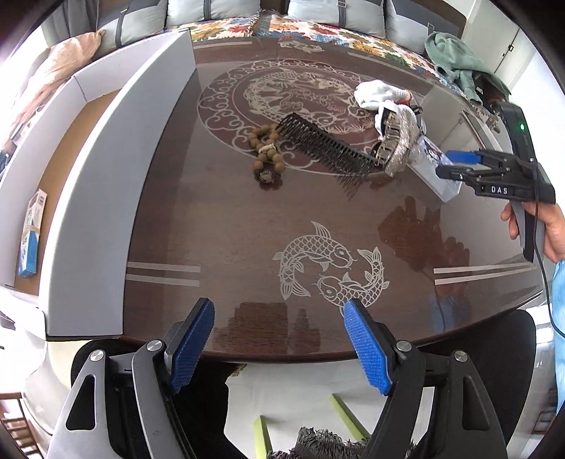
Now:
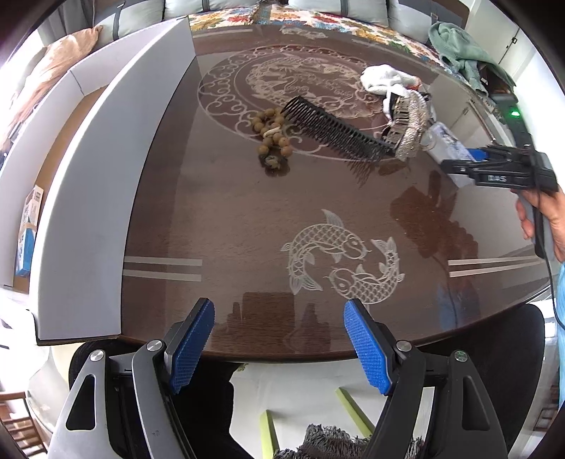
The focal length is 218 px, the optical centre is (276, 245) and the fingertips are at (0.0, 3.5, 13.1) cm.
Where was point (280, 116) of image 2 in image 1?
[275, 133]
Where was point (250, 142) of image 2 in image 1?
[246, 157]
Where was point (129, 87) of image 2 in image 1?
[135, 100]
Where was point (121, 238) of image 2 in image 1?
[124, 245]
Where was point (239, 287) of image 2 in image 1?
[234, 293]
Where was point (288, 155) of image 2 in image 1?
[281, 171]
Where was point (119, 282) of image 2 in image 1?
[122, 286]
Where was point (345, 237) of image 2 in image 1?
[332, 247]
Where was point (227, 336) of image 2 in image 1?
[224, 337]
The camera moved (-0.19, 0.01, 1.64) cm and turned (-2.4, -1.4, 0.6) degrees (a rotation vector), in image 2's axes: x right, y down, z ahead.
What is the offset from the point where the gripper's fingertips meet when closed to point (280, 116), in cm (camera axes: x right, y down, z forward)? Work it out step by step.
Same point in image 1: (275, 133)
Lens distortion: too large to triangulate
Depth by eye ≈ 20.6 cm
Right of the camera ≈ 0.5 cm
Down from the camera ≈ -13.9 cm
From the fingertips = (right, down, depth) − fingertips = (0.5, -13.9, 20.6) − (0.0, 3.5, 13.1) = (0.5, -17.4, 7.5) cm
Between the fingers? no
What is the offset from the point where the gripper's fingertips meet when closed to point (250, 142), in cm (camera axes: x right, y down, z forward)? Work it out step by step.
Same point in image 1: (246, 157)
Lens distortion: small
With the camera's turn undone = (246, 157) rotated by (2.4, 1.4, -0.6) degrees = (250, 147)
Parallax in y = 147 − 142 = 5 px, too small to triangulate
Depth by eye ≈ 21.5 cm
Right of the camera ≈ -2.8 cm
Down from the camera ≈ -11.1 cm
From the fingertips = (right, down, depth) − fingertips = (-2.8, -11.1, 21.5) − (0.0, 3.5, 13.1) = (-2.8, -14.6, 8.4) cm
Between the fingers? no
